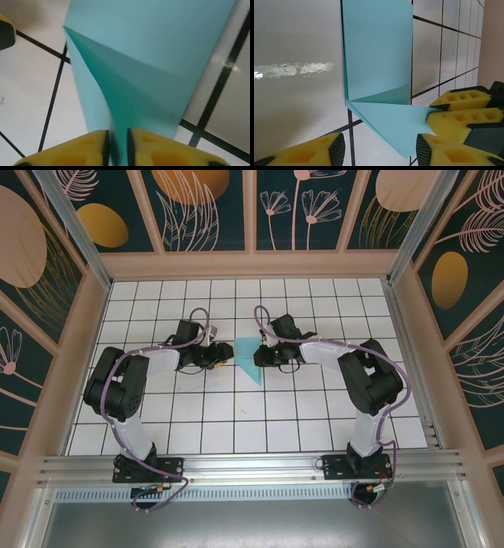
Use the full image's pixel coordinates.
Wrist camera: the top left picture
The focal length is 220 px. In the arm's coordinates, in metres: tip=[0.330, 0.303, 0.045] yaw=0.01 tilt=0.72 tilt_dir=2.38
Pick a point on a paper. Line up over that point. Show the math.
Paper: pixel (158, 9)
Spot straight below the gripper: (147, 123)
Offset right in the picture: about 0.008 m
Offset up in the picture: about 0.062 m
Picture right, in the arm's axes = (cos(yaw), sin(yaw)) = (cos(0.01), sin(0.01)) = (1.000, 0.010)
Picture up, in the arm's axes = (-sin(yaw), cos(yaw)) = (-0.010, 1.000)
Move = offset right * picture right + offset up * picture up = 0.008 * (1.000, 0.010) + 0.062 * (-0.010, 1.000) = (0.007, 0.062) m
Target = tip + move = (0.330, 0.303) + (0.007, 0.062) = (0.337, 0.365) m
Length of the move = sqrt(0.007^2 + 0.062^2) = 0.062 m
Already lined up (within 0.02 m)? 0.062 >= 0.02, so no
